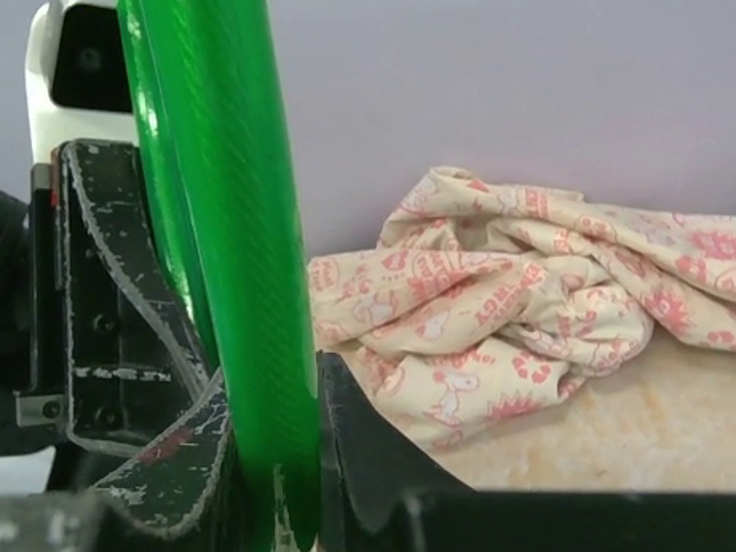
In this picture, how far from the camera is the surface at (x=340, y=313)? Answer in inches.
Approx. 25.2 inches
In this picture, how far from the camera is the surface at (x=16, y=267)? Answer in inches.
Approx. 11.1 inches
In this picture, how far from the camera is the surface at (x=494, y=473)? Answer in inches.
Approx. 22.2 inches
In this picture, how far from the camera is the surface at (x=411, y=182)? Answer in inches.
Approx. 26.5 inches
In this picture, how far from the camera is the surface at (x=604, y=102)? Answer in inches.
Approx. 24.9 inches
